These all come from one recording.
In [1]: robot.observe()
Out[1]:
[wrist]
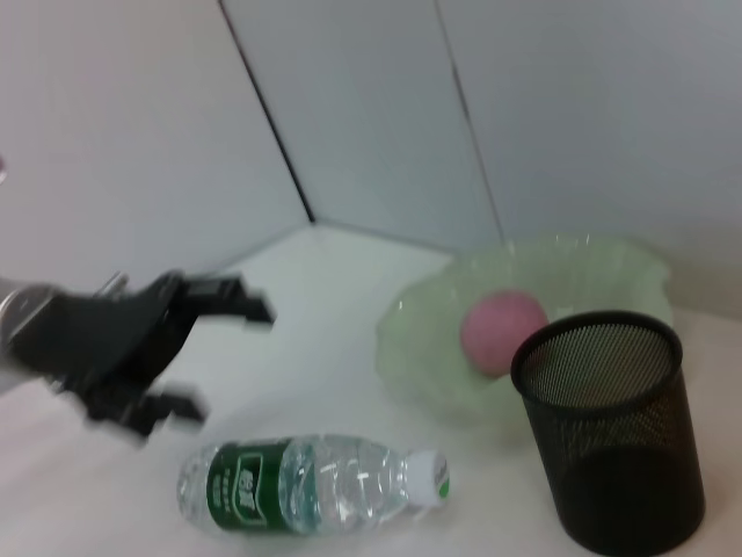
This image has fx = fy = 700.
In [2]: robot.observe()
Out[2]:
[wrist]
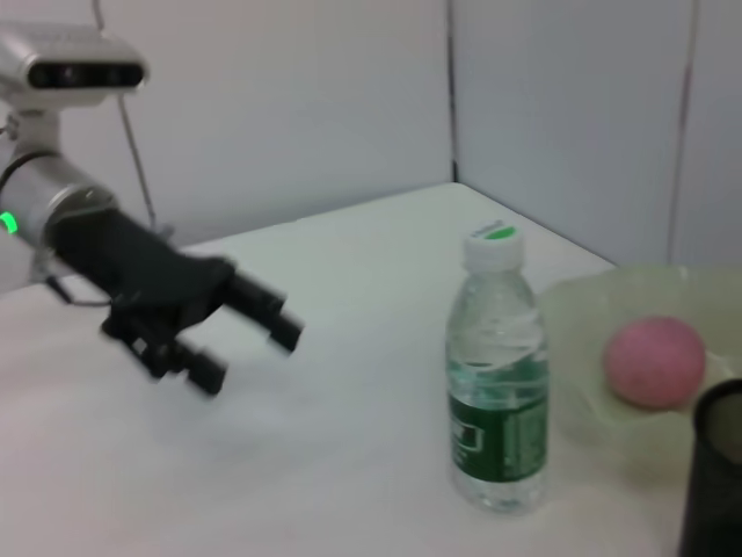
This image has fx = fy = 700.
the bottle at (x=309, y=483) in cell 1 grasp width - 60 mm
